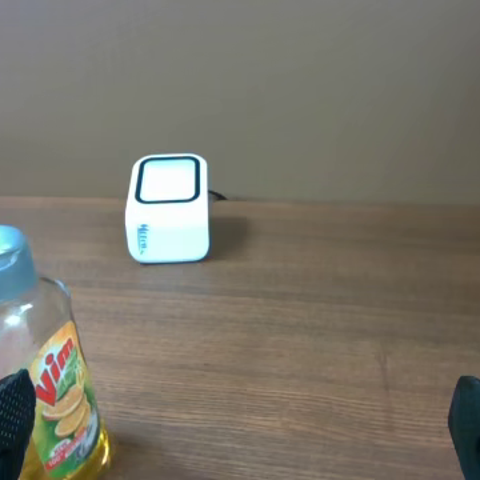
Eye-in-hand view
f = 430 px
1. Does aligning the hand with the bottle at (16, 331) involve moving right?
No.
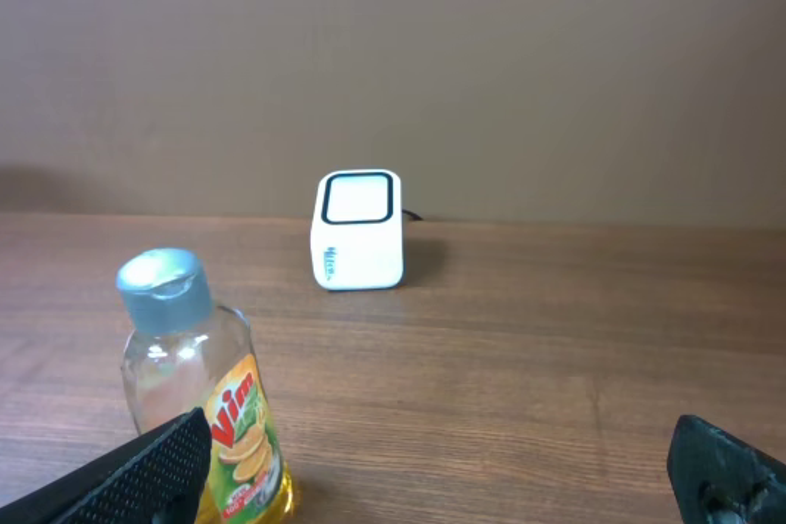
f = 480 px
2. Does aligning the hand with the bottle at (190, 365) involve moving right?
No.
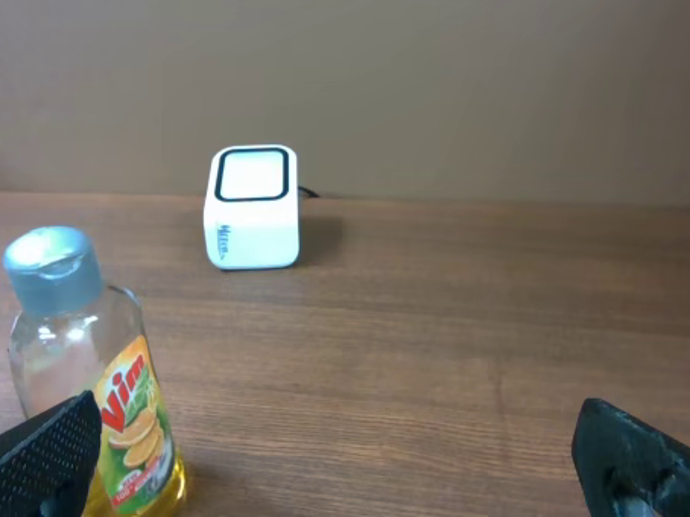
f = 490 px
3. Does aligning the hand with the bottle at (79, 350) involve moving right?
No.
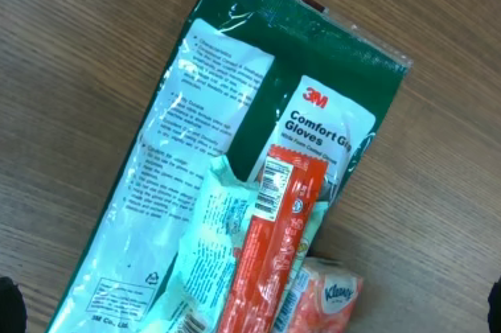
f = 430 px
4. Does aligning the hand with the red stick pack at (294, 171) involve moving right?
Yes.
